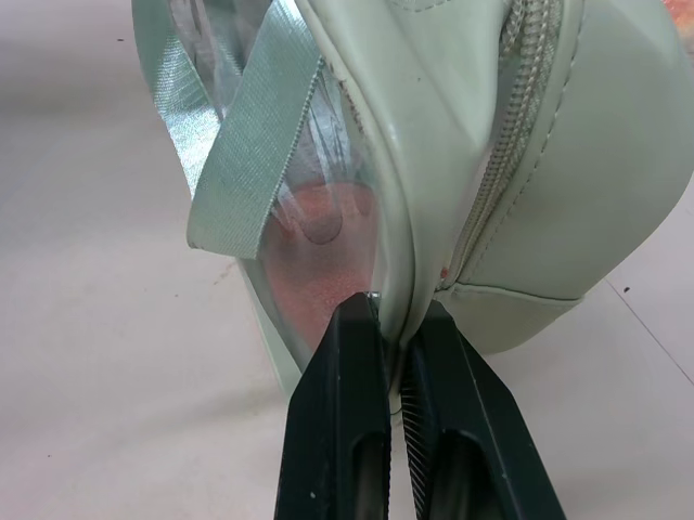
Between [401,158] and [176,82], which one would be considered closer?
[401,158]

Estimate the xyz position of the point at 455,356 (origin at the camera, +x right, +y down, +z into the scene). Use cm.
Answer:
(1.8, 1.6, 6.8)

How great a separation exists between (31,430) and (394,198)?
0.592ft

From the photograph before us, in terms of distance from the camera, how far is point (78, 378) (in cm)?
17.8

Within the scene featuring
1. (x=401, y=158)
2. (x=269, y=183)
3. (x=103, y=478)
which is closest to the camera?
(x=401, y=158)

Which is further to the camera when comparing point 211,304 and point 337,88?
point 211,304

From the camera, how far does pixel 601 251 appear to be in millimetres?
101

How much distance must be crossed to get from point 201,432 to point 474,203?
14.4 centimetres

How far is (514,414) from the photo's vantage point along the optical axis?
0.063 meters

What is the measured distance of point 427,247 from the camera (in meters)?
0.071

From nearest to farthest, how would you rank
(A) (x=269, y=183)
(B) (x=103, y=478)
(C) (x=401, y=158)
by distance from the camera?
(C) (x=401, y=158)
(A) (x=269, y=183)
(B) (x=103, y=478)

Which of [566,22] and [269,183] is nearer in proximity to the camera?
[566,22]

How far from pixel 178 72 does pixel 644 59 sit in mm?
167

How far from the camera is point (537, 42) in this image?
0.074m

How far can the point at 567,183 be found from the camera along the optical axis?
87 mm

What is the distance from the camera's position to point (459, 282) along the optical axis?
10.9 centimetres

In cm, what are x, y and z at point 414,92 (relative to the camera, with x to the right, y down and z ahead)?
(1.2, -2.7, 6.9)

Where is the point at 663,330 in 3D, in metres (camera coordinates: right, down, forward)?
(0.155, 0.034, 0.205)

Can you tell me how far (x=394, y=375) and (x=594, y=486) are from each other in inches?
5.52

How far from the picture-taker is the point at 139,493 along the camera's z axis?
0.158 meters

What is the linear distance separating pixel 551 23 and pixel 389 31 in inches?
1.12

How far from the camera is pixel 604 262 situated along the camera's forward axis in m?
0.105

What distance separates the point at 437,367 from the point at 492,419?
11 millimetres
